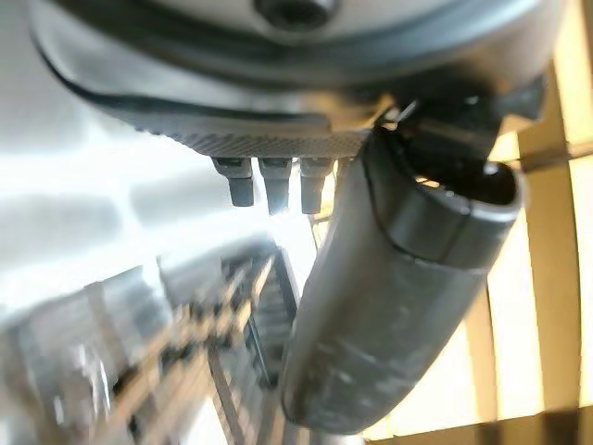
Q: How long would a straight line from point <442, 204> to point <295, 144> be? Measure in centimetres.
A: 4.8 centimetres
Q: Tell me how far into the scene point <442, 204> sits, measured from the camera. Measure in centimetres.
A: 4.5 centimetres
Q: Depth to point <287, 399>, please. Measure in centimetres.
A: 8.6 centimetres
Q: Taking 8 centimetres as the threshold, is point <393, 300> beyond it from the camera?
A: No
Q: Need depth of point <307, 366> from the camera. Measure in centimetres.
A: 7.5 centimetres
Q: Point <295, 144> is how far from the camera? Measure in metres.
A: 0.079 metres
